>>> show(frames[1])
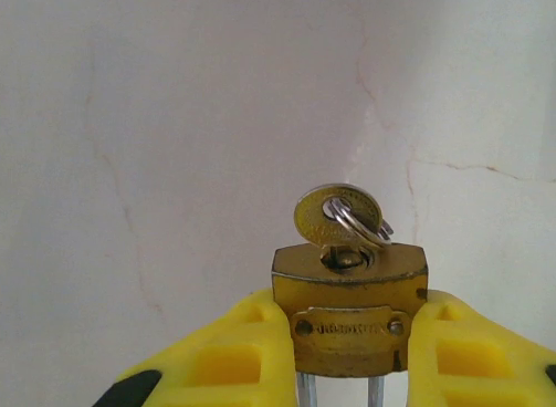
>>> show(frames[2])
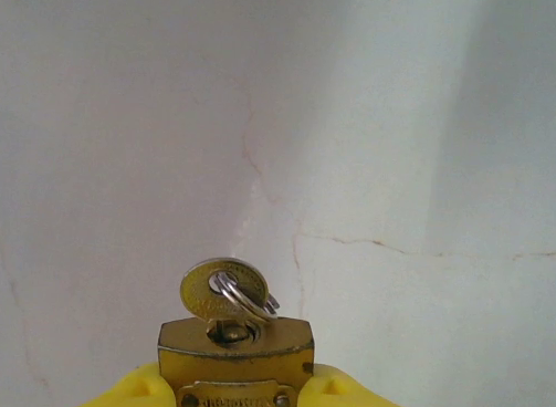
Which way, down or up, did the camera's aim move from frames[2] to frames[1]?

down

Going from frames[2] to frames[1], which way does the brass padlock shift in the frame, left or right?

right

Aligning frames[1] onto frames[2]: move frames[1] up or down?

down

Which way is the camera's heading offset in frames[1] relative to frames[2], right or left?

left

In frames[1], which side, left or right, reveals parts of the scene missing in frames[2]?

left

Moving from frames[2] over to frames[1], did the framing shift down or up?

down

